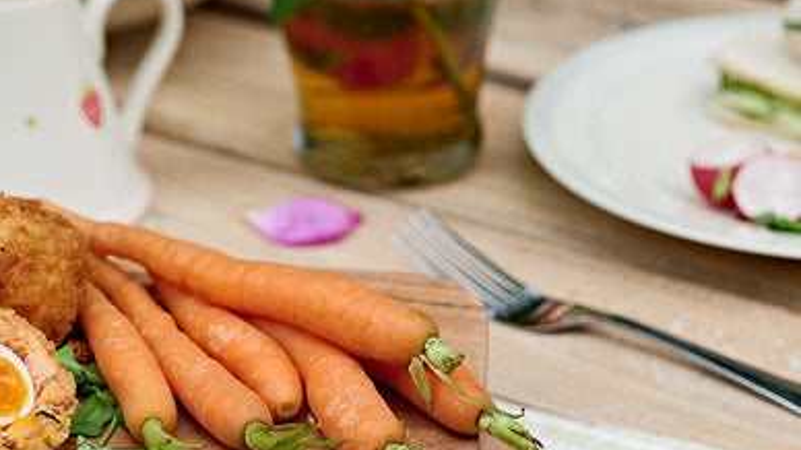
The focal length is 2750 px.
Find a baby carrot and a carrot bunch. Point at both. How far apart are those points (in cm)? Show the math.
Baby carrot: pixel (283, 294), depth ~ 83.8 cm
Carrot bunch: pixel (275, 356), depth ~ 82.4 cm
Gap in the image plane ~ 1.9 cm
Depth gap = 83.8 - 82.4 = 1.4 cm
Distance = sqrt(gap in the image plane**2 + depth gap**2) = sqrt(1.9**2 + 1.4**2) = 2.4 cm
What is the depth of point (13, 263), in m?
0.83
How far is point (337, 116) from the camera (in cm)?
101.4
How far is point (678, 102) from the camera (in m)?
1.05
